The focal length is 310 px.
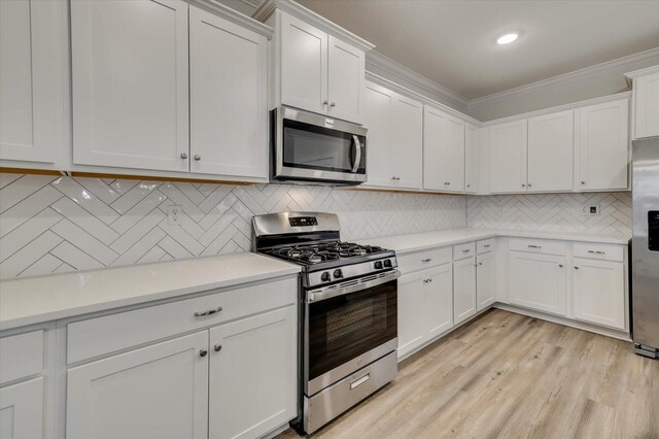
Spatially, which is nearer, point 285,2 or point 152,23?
point 152,23

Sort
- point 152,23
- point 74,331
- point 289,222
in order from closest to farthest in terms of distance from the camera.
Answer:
point 74,331 → point 152,23 → point 289,222

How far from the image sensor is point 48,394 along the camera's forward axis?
1024mm

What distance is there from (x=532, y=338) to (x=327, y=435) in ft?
7.37

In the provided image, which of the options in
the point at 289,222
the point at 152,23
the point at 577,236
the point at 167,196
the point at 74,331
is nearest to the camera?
the point at 74,331

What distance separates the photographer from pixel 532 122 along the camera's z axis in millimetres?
3520

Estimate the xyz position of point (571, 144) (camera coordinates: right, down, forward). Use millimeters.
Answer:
(2565, -790, 3268)

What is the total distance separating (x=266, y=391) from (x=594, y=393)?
7.08 ft

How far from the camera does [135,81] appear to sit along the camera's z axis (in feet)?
4.68

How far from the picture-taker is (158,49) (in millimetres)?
1483

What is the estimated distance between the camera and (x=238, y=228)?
209cm

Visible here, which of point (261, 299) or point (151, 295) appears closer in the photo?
point (151, 295)

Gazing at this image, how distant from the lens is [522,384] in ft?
7.05

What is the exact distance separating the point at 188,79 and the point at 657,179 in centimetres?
342

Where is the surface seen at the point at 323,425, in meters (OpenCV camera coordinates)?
(-0.03, 1.17, 1.76)

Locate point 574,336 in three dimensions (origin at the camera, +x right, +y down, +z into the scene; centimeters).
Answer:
(232, 111, 293)

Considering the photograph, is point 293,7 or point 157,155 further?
point 293,7

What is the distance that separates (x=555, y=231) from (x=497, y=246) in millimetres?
713

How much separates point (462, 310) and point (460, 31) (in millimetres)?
2545

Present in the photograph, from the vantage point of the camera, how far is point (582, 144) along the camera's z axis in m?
3.20

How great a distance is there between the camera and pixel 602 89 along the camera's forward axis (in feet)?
11.0

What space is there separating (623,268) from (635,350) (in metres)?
0.69

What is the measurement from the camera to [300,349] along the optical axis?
169cm
